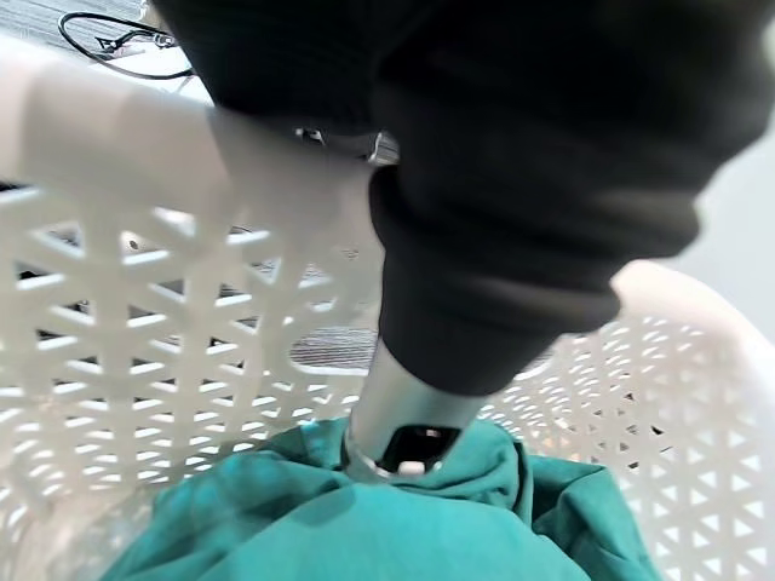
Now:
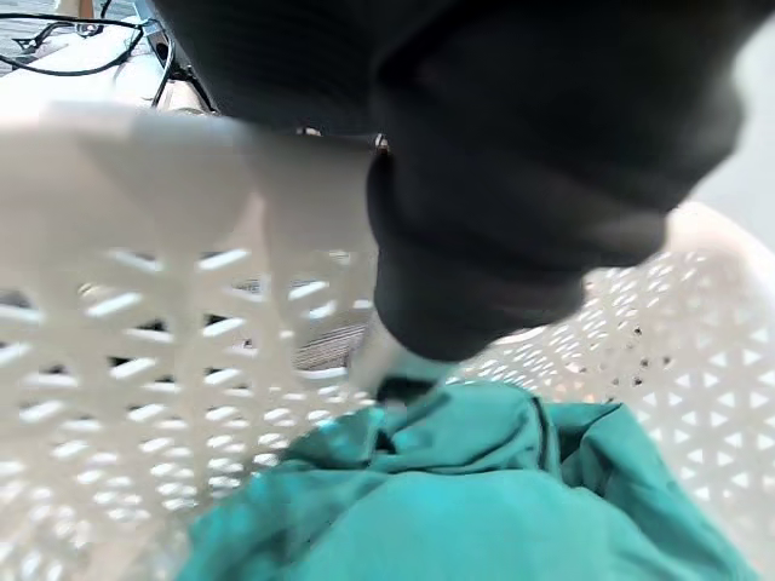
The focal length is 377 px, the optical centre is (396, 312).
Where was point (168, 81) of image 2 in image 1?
hidden
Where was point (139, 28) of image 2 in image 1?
hidden
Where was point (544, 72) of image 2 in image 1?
on the gripper
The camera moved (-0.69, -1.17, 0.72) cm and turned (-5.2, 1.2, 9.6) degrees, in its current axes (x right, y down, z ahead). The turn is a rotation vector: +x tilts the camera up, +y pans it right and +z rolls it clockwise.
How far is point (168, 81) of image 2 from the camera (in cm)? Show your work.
Same point in image 1: hidden, so can't triangulate
Estimated depth ~ 36.5 cm
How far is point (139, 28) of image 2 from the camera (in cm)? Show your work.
Same point in image 1: hidden, so can't triangulate
Estimated depth ~ 38.1 cm
